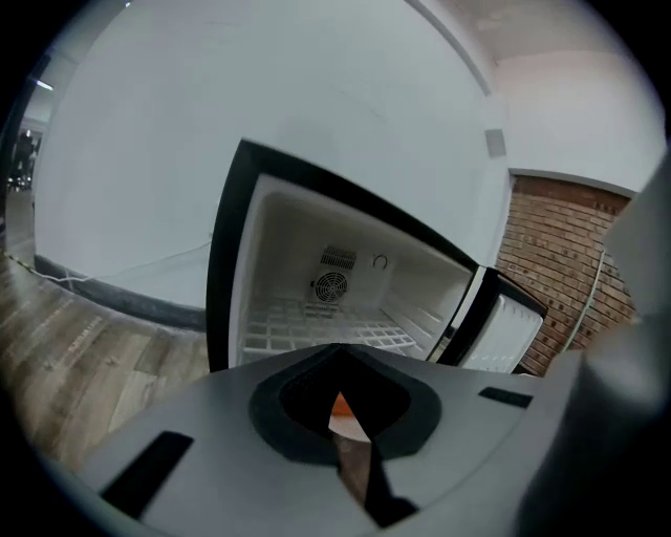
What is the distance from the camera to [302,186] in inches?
4.23

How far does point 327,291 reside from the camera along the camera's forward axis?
37.5cm

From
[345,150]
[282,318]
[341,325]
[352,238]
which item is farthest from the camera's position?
[345,150]

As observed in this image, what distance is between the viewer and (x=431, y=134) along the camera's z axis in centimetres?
52.7

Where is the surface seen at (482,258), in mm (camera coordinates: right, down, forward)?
(1111, -61, 950)

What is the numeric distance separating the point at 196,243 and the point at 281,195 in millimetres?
408

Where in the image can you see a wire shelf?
(314,329)

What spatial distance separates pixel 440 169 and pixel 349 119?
50.1cm

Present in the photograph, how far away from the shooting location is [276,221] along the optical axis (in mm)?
294

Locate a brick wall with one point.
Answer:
[566,262]

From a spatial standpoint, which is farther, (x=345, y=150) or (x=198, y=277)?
(x=345, y=150)

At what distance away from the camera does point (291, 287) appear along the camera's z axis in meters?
0.34

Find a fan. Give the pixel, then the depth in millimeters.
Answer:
(327,285), 370 millimeters

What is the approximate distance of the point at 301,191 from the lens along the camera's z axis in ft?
0.36

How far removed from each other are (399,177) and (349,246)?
1.296 feet

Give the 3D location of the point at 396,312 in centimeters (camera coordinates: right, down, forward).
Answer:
(16.0, 12.0, 39.5)

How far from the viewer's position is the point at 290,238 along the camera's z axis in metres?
0.31

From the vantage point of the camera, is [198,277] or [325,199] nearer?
[325,199]

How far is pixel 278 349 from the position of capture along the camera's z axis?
195 millimetres

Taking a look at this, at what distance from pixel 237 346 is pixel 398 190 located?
649mm
